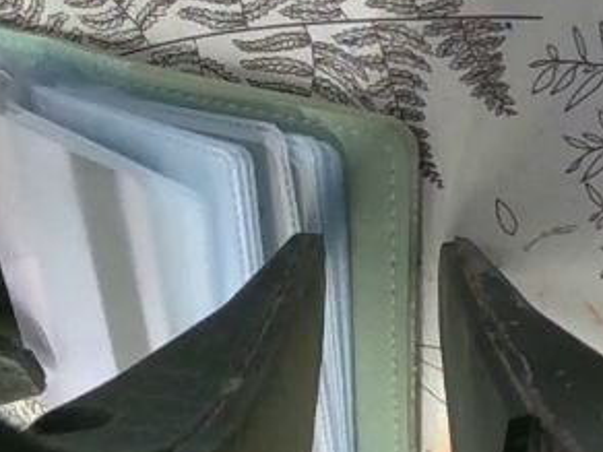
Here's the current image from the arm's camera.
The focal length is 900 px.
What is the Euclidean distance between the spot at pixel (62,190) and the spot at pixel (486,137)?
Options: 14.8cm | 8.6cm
8.6cm
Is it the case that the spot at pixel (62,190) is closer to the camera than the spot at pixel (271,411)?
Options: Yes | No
No
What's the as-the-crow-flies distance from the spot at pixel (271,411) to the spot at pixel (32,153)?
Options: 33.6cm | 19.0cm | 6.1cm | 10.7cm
10.7cm
